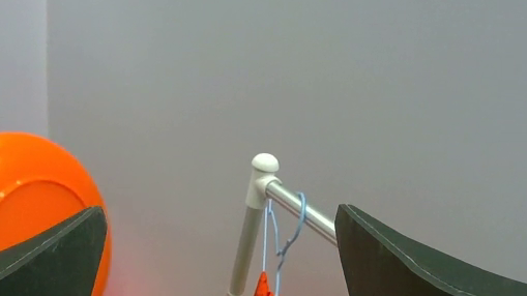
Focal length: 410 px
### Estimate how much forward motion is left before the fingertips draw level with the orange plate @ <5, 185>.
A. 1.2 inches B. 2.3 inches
B

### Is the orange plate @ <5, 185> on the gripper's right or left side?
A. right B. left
B

